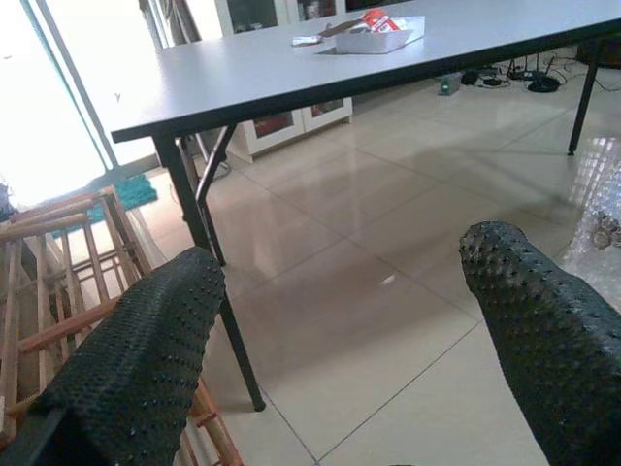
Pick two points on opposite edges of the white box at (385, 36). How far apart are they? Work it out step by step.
Actual size ≈ 16.1 cm
Edges: (335, 46), (423, 29)
Size in the image = √((423 − 335)² + (46 − 29)²) = 90 px
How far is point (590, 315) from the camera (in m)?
0.063
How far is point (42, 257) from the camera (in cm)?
71.7
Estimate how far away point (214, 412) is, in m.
0.631
